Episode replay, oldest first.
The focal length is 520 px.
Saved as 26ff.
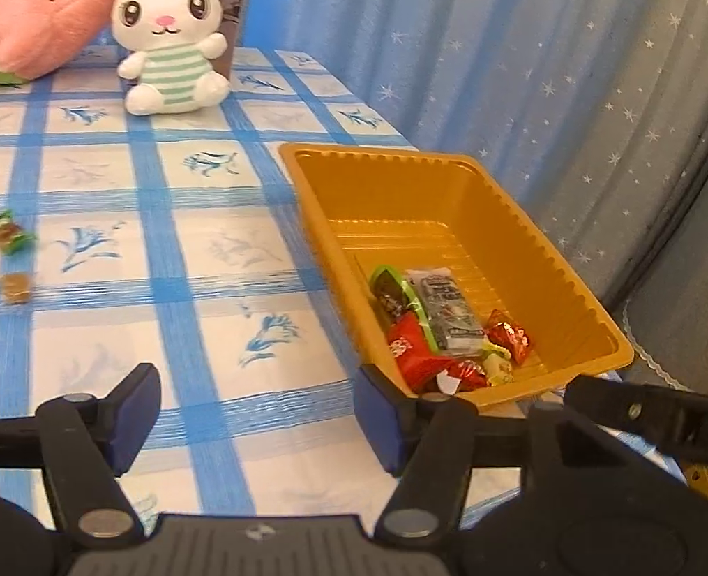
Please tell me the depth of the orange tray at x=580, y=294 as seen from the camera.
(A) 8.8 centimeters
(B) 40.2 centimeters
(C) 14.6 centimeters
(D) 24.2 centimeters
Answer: (B)
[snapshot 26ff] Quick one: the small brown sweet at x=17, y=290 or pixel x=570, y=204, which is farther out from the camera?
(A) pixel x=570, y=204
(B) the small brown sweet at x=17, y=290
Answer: (A)
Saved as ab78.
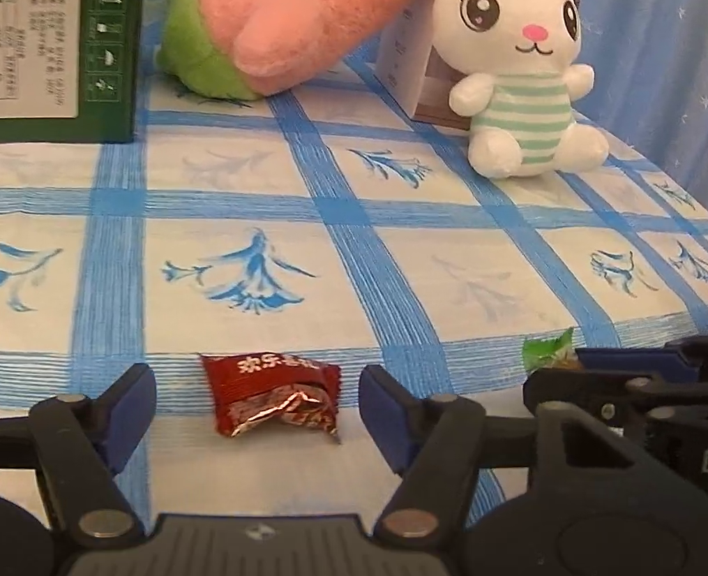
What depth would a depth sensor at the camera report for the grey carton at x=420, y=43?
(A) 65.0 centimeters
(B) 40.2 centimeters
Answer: (B)
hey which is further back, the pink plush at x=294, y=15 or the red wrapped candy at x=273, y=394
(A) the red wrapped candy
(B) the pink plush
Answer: (B)
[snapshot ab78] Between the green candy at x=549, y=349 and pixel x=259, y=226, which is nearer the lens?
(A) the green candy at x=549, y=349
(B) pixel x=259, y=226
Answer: (A)
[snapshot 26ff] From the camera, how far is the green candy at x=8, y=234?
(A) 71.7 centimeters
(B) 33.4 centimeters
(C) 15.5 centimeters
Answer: (B)
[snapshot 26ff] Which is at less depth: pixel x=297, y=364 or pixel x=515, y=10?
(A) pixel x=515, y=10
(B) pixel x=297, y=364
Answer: (B)
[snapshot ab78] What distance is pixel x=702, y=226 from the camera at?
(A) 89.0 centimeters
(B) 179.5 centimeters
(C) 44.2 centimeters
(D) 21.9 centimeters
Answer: (C)
